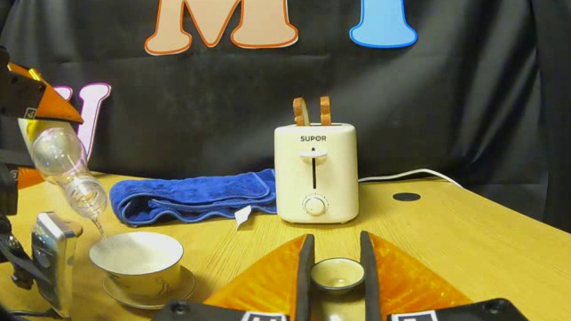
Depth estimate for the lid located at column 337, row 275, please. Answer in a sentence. In camera coordinates, the lid located at column 337, row 275 has a depth of 126 millimetres.
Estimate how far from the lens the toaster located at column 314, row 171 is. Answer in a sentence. The toaster located at column 314, row 171 appears at a camera distance of 423 millimetres.
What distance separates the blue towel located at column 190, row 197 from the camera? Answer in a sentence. Looking through the camera, the blue towel located at column 190, row 197 is about 517 millimetres away.
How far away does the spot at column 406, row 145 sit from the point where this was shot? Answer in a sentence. From where the picture was taken, the spot at column 406, row 145 is about 647 millimetres away.
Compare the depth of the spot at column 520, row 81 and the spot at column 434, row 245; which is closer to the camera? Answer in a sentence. Weighing the spot at column 520, row 81 against the spot at column 434, row 245 for camera distance, the nearer is the spot at column 434, row 245.
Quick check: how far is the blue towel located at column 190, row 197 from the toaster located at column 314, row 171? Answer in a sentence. The distance separating the blue towel located at column 190, row 197 and the toaster located at column 314, row 171 is roughly 250 millimetres.
